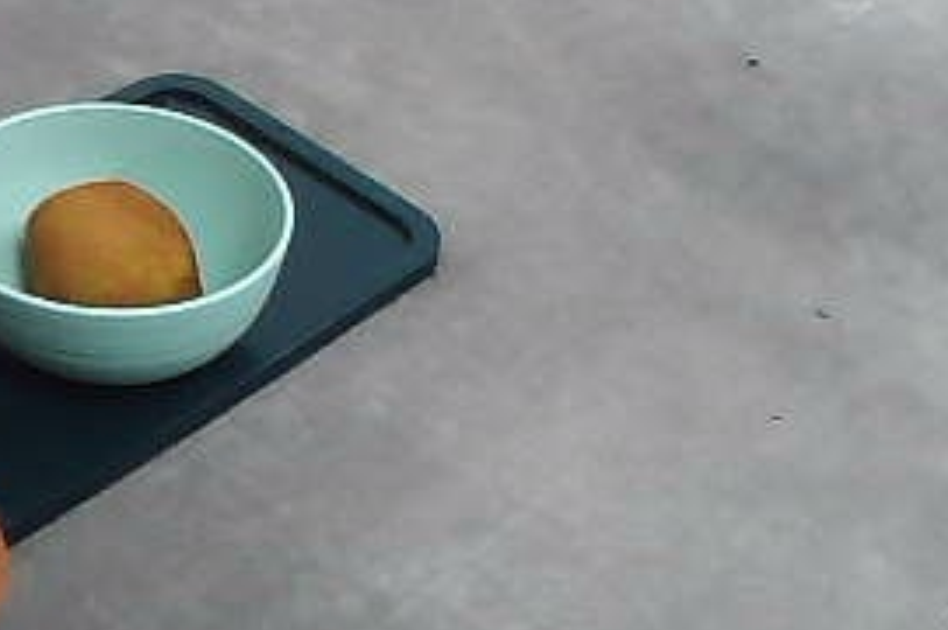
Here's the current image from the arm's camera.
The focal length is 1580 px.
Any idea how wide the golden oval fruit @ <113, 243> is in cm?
approx. 5.7 centimetres

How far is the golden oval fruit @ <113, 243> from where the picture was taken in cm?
approx. 54.2 centimetres

